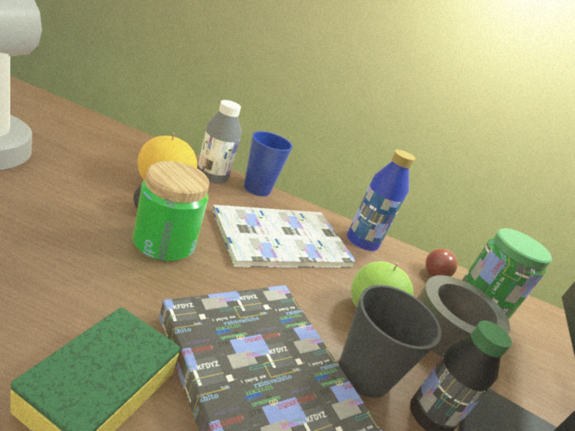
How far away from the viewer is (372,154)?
0.989m

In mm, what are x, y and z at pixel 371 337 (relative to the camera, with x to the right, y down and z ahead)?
(75, 109, 393)

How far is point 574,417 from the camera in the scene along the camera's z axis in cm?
36.1

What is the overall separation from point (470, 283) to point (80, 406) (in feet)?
1.620

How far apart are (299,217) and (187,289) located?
23.9 centimetres

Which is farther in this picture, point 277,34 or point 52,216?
point 277,34

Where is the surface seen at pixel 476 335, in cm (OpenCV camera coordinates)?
(16.4, 10.4, 38.2)

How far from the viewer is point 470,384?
0.383 metres

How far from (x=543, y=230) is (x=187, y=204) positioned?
0.831 meters

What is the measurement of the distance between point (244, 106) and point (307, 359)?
0.728m

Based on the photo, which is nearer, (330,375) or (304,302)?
(330,375)

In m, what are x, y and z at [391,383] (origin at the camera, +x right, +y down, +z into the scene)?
(0.099, 0.161, 0.420)

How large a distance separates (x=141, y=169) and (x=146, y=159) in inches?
0.64

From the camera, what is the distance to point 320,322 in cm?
50.1

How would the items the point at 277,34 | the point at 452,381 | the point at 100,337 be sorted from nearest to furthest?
the point at 100,337 → the point at 452,381 → the point at 277,34

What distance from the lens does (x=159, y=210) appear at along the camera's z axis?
464 mm

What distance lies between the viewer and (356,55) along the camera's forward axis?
2.984 feet

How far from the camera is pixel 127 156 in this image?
67.9 centimetres

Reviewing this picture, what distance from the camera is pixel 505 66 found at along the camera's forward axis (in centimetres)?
84.9

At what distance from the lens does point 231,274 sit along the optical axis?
522mm

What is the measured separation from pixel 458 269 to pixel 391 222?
155mm

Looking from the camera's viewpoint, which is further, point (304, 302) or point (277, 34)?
point (277, 34)

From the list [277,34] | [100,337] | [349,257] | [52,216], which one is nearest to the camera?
[100,337]
